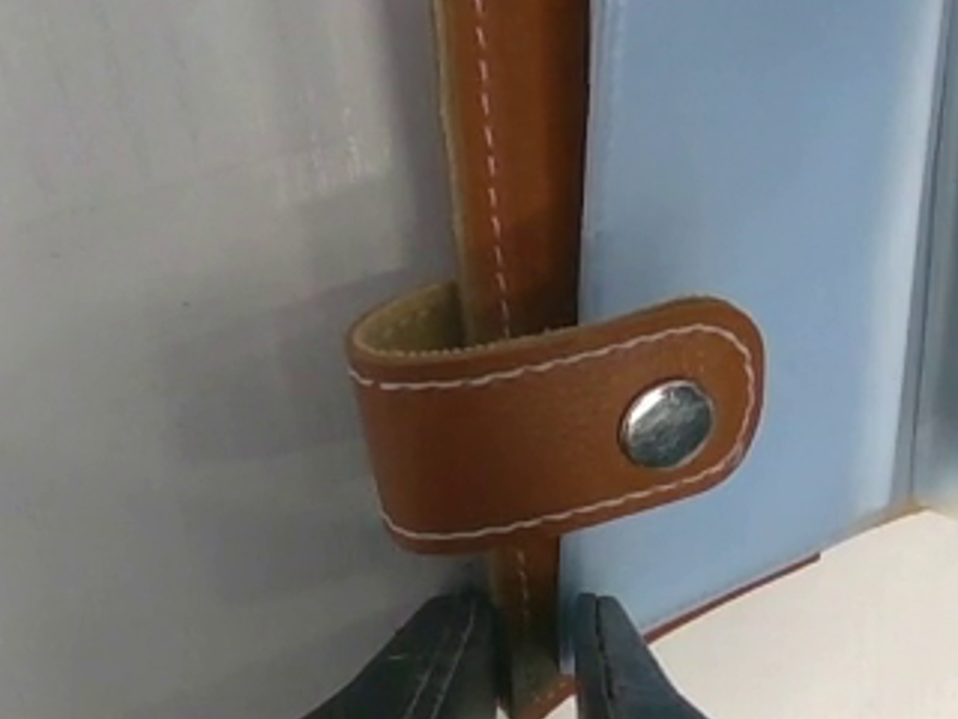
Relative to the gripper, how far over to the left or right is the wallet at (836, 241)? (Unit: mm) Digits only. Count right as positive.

+36

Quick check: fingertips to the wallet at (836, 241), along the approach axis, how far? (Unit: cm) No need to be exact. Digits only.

3

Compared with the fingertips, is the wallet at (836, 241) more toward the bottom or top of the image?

top

